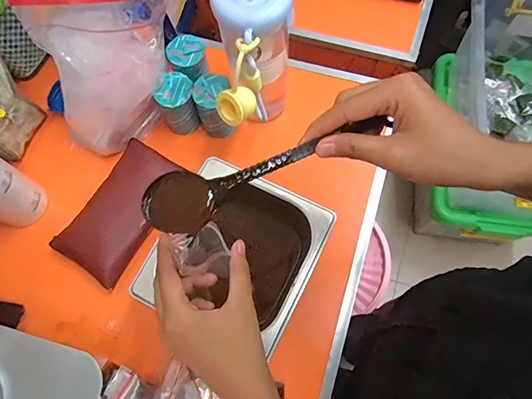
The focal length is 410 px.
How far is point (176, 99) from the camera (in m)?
0.528
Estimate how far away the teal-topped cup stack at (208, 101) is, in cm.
55.7
